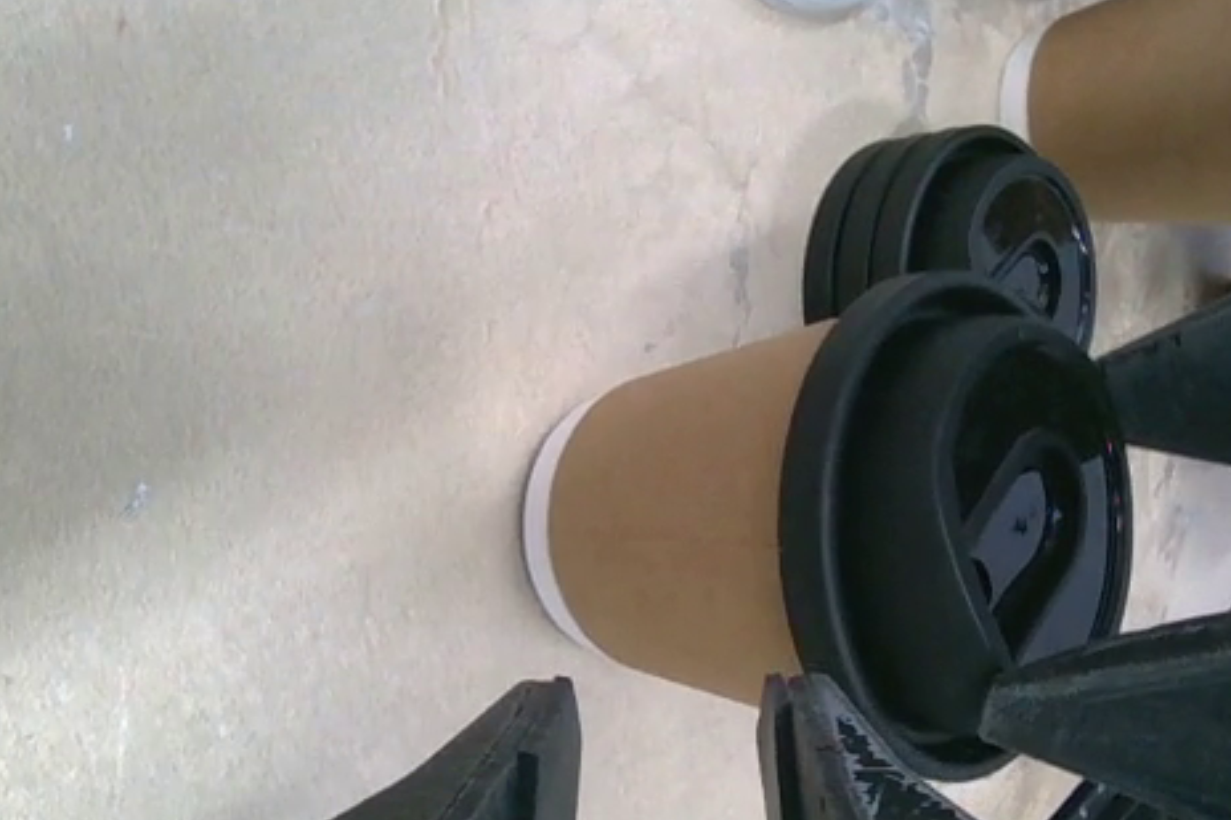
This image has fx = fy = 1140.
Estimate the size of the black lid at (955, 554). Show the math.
True span ≈ 8.3 cm
Edges: (955, 274), (955, 778)
Span in the image = 778 − 274 = 504 px
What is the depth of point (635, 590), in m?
0.211
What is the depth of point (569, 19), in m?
0.244
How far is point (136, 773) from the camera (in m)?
0.194
